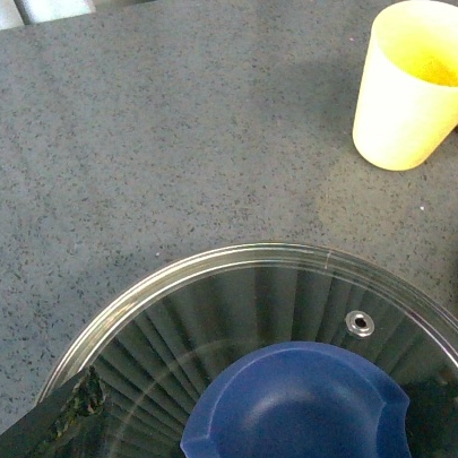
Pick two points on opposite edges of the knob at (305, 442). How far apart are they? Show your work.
Real span ~ 5.1 cm
Edges: (181, 442), (406, 442)
Span in pixels = 406 - 181 = 225 px
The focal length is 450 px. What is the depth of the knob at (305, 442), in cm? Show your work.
Distance from the camera = focal length * real span / span in pixels = 450 * 5.1 / 225 = 10.2 cm
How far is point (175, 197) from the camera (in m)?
0.298
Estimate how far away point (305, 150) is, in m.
0.324
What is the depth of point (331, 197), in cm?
30.5
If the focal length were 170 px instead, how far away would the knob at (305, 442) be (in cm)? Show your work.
Distance from the camera = focal length * real span / span in pixels = 170 * 5.1 / 225 = 3.9 cm
